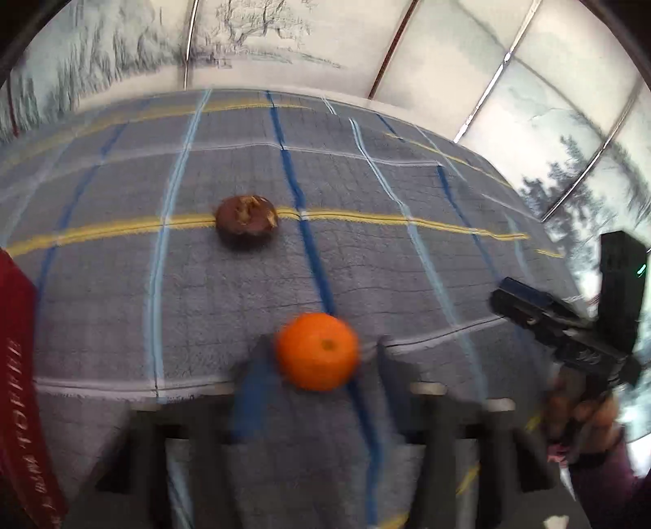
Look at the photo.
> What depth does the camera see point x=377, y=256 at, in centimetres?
approximately 18.5 centimetres
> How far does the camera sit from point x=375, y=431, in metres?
approximately 0.113 metres
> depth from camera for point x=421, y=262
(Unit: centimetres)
approximately 19.8 centimetres
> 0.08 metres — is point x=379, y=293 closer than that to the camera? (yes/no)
no
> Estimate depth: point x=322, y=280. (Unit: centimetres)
approximately 15.9 centimetres
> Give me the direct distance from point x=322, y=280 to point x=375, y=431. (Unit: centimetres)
approximately 9.7 centimetres
